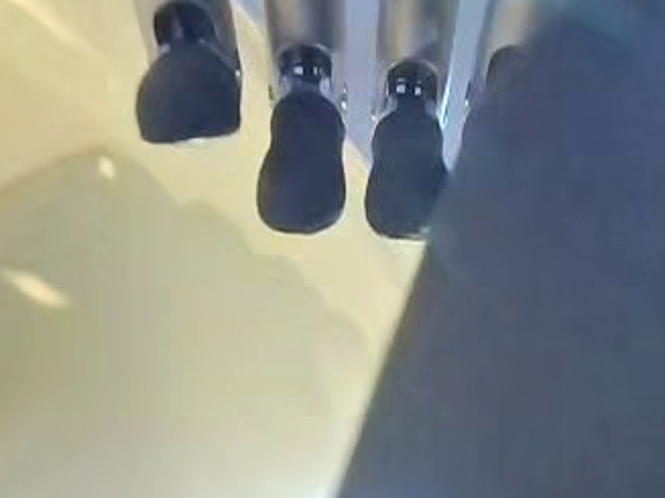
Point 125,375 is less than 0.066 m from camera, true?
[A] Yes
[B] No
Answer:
B
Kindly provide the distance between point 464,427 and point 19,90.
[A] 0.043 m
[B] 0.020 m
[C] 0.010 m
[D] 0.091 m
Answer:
D
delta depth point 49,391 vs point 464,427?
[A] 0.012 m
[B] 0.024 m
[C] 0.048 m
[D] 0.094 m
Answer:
C
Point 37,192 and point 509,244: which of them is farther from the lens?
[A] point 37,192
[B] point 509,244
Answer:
A
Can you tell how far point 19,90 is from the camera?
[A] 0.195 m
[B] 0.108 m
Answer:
B
